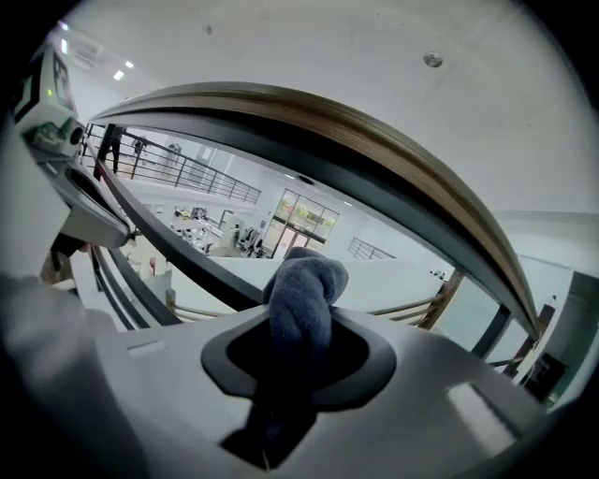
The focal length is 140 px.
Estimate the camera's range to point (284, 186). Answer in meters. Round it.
7.60 m.

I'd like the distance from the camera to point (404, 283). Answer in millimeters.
1542 mm.

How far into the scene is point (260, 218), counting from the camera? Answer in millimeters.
7836 mm.

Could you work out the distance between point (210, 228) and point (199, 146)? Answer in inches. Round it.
140 in.

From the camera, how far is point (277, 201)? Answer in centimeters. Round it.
772 cm.

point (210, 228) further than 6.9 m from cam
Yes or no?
No.

